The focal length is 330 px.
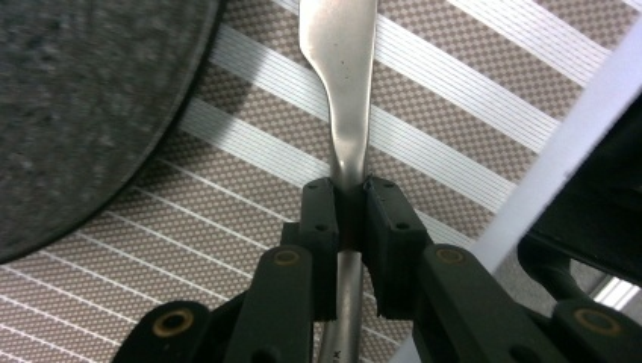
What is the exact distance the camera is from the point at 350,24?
0.086m

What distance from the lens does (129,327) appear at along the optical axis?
14.1 centimetres

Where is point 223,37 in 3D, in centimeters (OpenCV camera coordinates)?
(-3.1, -4.7, 10.5)

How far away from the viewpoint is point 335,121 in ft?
0.304

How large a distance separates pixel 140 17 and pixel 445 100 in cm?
9.8

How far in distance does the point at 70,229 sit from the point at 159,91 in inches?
2.24

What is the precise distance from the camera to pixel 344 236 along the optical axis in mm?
99

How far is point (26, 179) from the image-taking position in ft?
0.356

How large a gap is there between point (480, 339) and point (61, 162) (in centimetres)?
12.7

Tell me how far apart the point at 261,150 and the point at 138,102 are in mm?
41

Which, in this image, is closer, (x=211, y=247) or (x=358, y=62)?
(x=358, y=62)

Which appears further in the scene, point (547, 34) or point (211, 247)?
point (211, 247)

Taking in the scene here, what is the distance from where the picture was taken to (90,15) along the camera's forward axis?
3.91 inches

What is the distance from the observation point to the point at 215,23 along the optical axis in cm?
9.3

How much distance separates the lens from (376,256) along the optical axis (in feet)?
0.273

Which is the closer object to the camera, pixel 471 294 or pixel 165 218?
pixel 471 294

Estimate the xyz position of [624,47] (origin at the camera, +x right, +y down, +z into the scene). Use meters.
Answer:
(0.095, -0.042, 0.102)

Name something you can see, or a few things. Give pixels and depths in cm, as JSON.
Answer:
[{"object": "blade", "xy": [338, 68], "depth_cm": 8.9}]
